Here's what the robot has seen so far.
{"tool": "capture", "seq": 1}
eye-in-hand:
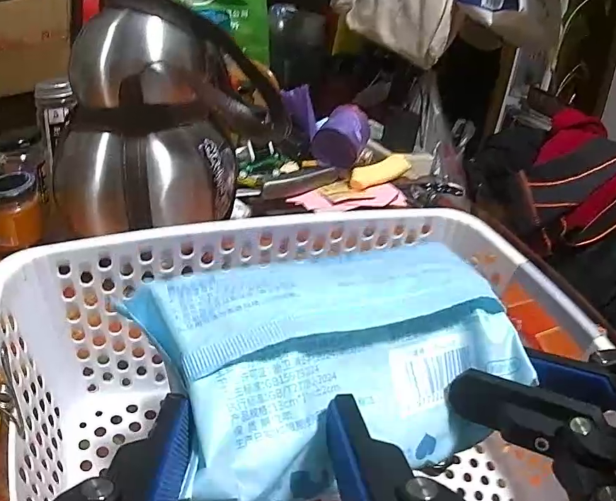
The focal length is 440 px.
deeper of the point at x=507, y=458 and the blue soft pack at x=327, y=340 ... The point at x=507, y=458
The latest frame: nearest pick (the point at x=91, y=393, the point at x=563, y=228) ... The point at x=91, y=393
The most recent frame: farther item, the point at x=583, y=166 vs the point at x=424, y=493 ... The point at x=583, y=166
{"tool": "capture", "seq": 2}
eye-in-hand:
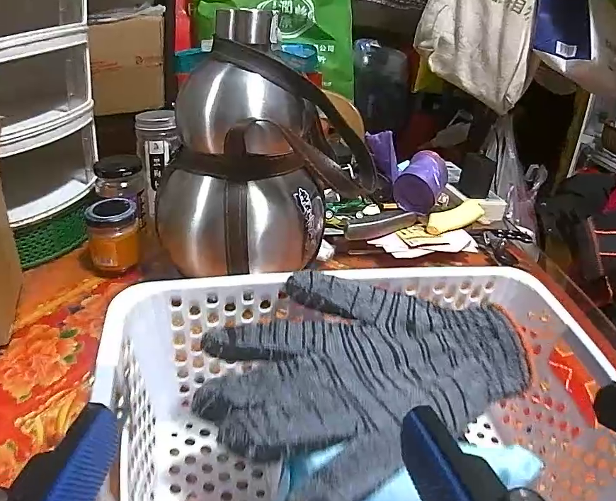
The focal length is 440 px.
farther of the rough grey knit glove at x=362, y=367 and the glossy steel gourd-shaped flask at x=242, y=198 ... The glossy steel gourd-shaped flask
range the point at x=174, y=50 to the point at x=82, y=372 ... 0.766 metres
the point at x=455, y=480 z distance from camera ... 0.081 metres
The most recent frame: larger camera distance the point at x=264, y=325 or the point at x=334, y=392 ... The point at x=264, y=325
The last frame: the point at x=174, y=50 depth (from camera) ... 0.856 metres
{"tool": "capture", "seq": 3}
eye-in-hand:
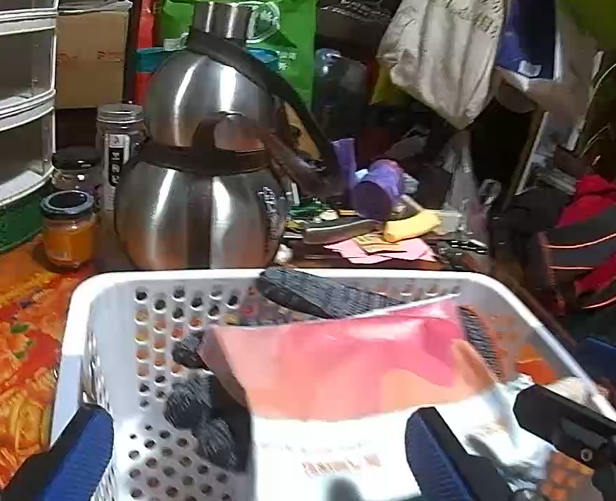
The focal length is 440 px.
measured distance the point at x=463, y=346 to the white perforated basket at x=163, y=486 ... 0.199 metres
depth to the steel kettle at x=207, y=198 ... 0.347 metres
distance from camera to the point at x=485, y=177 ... 0.923 metres
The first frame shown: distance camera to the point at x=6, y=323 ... 0.163 metres
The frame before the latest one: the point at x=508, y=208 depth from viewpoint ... 0.828 metres
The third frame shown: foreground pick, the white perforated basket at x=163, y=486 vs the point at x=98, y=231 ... The white perforated basket at x=163, y=486
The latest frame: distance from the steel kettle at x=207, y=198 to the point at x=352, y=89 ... 0.879 metres
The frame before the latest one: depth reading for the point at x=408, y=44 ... 1.056 metres
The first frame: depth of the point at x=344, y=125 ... 0.561 metres
